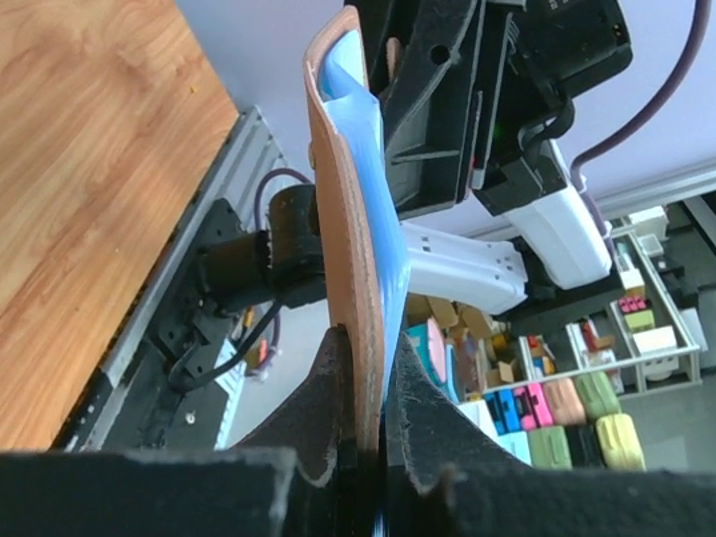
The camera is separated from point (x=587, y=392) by 410 cm.
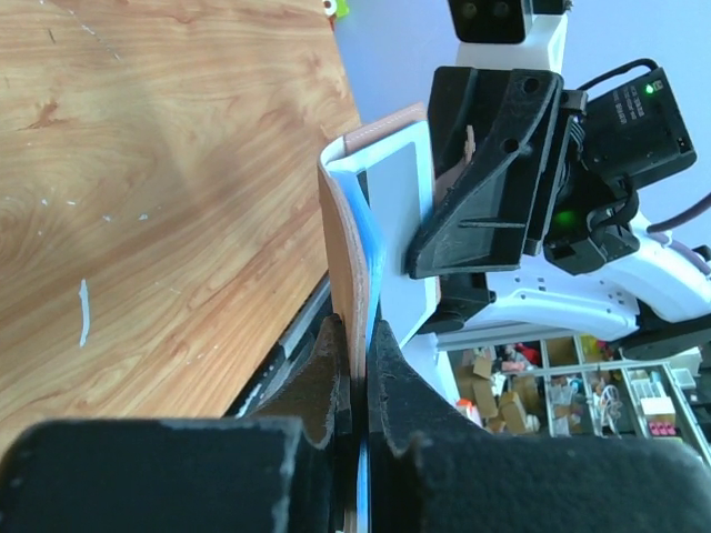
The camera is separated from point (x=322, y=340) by 12 cm.
